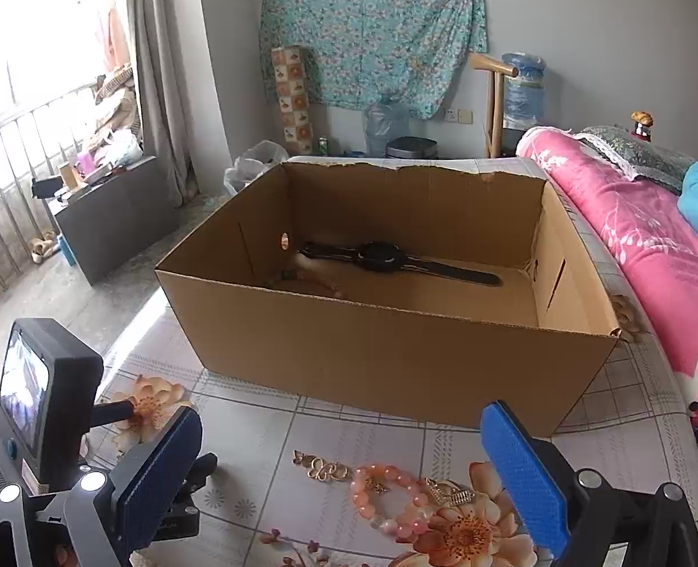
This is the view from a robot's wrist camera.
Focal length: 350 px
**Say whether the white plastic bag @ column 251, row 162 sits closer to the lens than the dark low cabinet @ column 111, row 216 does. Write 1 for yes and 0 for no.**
0

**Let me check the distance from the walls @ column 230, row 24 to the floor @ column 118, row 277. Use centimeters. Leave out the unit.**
145.4

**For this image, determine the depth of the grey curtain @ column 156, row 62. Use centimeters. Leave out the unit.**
133.3

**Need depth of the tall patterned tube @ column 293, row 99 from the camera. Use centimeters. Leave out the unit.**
180.8

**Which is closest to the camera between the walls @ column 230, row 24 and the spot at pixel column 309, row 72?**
walls @ column 230, row 24

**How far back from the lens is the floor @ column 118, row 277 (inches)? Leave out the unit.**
51.5

